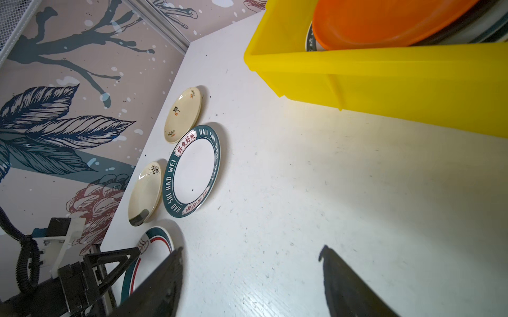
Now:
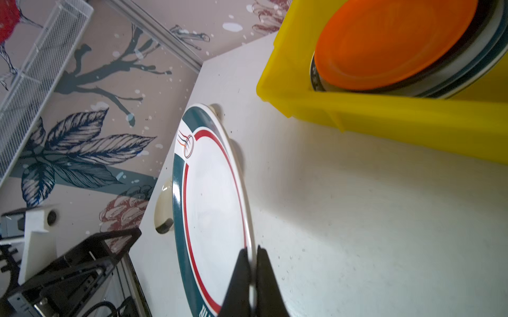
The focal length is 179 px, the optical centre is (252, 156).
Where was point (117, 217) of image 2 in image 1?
[87, 207]
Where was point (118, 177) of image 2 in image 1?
[90, 164]
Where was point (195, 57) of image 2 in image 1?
[181, 37]
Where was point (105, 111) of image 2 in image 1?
[74, 87]
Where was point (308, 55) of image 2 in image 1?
[304, 26]
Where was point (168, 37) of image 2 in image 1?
[151, 11]
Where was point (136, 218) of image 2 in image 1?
[110, 209]
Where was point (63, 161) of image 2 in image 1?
[21, 141]
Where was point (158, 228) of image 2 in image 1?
[131, 220]
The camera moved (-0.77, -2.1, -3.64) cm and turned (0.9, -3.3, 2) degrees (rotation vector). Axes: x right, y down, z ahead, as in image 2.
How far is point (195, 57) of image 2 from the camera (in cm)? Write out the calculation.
In image 1: (181, 37)
Lens distortion: small, but non-square pixels can throw off triangulation
Estimated depth ~ 70.3 cm
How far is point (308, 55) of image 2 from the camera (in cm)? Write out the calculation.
In image 1: (304, 26)
Lens distortion: small, but non-square pixels can throw off triangulation
Estimated depth ~ 28.9 cm
